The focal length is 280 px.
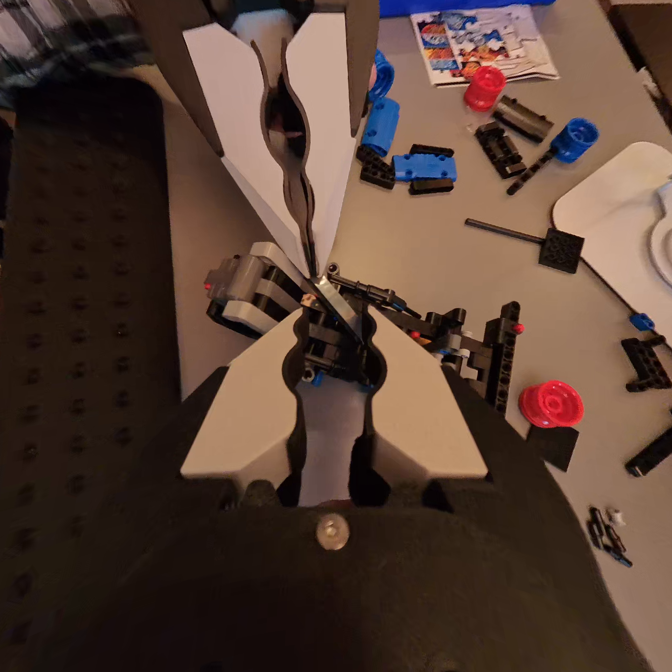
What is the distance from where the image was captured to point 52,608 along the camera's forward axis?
14.3 centimetres

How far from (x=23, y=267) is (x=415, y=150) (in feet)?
1.010

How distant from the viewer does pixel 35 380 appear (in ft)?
0.549

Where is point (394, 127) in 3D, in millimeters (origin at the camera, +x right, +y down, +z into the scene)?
(54, -190, 256)

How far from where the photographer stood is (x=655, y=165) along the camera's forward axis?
27.7cm

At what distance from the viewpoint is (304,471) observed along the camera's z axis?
18.9 centimetres

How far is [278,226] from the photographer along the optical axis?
5.31 inches

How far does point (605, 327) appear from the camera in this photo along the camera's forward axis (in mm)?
234

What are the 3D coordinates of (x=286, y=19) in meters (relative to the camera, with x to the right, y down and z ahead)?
(-0.021, -0.135, 0.121)

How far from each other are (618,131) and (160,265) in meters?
0.455

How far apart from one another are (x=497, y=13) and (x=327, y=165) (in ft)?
1.273

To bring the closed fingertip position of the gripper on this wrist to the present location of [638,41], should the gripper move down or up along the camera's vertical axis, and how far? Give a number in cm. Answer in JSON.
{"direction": "up", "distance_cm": 32.6}

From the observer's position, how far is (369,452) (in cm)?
7.5

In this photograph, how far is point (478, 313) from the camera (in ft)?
0.747

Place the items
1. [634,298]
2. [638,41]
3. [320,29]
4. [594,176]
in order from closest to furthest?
[320,29], [634,298], [594,176], [638,41]

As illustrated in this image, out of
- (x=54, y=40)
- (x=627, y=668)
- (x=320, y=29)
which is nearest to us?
(x=627, y=668)

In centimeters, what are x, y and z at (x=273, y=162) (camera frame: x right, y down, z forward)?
(-2.7, -7.6, 12.3)

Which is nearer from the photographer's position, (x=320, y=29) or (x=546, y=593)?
(x=546, y=593)

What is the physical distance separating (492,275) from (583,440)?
14.1cm

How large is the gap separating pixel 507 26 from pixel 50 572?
0.598 meters

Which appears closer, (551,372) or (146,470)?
(146,470)

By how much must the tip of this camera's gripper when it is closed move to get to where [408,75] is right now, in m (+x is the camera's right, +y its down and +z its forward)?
(0.073, -0.248, 0.131)

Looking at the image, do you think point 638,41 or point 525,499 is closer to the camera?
point 525,499

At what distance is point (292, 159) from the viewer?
247mm

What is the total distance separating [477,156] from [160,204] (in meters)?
0.282

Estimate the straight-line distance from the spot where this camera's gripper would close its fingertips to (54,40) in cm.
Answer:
25.3

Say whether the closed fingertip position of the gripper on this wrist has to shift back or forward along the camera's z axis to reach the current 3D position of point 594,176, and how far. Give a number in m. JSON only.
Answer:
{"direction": "forward", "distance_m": 0.115}
